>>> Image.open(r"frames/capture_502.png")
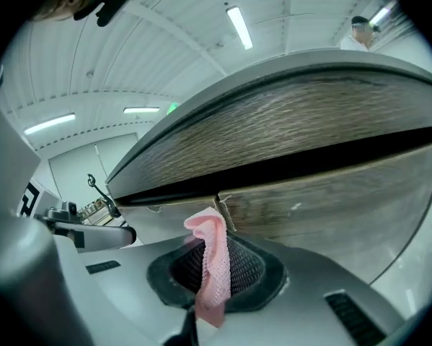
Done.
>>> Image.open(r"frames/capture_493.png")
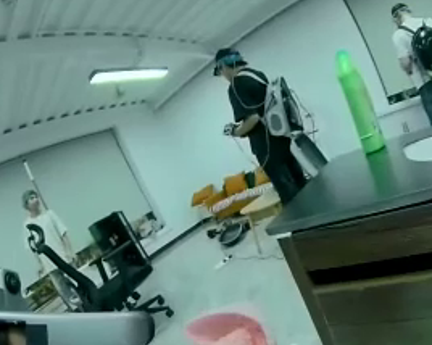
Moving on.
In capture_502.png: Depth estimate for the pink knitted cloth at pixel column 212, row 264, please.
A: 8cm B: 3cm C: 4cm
A
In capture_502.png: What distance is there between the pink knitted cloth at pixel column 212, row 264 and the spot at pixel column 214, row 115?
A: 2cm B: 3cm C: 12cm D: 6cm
C
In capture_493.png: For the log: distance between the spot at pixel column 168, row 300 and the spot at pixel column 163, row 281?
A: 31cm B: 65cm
B
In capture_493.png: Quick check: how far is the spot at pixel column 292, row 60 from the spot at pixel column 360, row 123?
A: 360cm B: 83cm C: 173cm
A
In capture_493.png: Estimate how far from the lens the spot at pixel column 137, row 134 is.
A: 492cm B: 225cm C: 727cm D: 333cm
A
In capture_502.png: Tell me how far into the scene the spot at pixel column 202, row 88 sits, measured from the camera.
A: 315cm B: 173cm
A
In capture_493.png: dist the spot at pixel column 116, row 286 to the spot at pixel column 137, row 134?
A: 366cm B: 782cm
A
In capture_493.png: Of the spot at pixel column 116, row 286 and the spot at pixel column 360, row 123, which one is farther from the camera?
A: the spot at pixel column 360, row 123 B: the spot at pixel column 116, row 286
B
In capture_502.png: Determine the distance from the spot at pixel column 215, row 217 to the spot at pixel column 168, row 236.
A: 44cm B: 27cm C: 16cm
C
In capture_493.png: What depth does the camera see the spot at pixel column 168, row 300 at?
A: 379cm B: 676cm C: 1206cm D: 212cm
D
